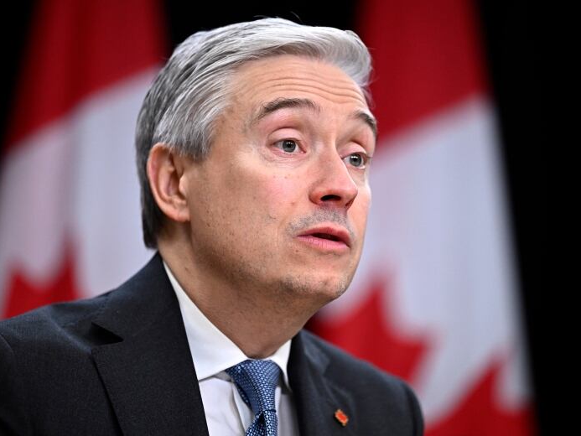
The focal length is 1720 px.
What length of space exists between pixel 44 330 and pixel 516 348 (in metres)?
3.78

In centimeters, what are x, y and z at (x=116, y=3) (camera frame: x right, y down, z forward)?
(-78, -96, 775)

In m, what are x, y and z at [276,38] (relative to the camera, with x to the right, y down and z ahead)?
(-0.04, -0.47, 4.49)

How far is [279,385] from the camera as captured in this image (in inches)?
183

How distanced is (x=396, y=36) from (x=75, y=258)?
6.39 feet

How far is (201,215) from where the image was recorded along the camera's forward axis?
4.32 metres

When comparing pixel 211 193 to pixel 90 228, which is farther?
pixel 90 228

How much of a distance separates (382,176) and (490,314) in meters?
0.79

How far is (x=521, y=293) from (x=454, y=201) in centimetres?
52

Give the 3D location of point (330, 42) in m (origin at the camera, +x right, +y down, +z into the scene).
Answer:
(0.11, -0.47, 4.61)

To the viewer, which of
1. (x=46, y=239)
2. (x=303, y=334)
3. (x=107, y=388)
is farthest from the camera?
(x=46, y=239)

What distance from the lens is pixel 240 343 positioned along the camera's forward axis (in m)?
4.46

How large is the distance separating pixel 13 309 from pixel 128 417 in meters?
3.45

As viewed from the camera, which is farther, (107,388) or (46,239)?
(46,239)

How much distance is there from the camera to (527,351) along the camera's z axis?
7.57 m

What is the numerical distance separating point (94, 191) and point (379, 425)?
9.18 feet

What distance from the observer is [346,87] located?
4.57 m

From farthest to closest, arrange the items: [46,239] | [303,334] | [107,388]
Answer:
[46,239] > [303,334] > [107,388]

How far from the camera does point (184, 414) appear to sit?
3.94 m

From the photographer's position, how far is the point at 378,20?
26.5 feet

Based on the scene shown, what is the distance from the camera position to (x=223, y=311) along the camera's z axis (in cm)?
441

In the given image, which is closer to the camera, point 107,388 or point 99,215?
point 107,388

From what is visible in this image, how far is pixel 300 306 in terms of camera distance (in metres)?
4.28
